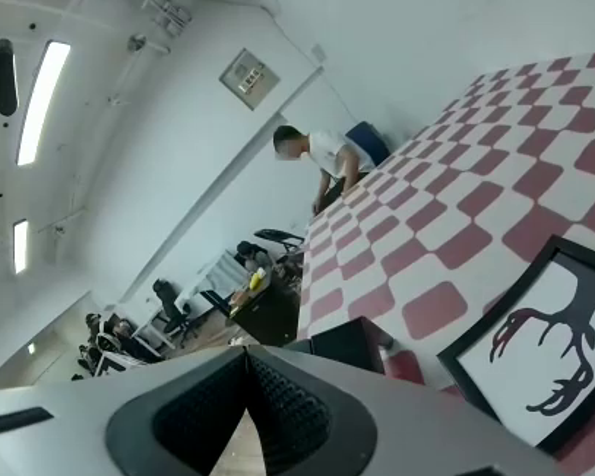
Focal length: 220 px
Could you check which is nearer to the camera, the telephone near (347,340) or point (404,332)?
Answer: the telephone near (347,340)
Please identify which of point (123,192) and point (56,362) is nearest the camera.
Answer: point (123,192)
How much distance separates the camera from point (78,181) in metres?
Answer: 2.20 m
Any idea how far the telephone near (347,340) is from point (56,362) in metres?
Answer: 7.77 m
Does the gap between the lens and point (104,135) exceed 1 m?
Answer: yes
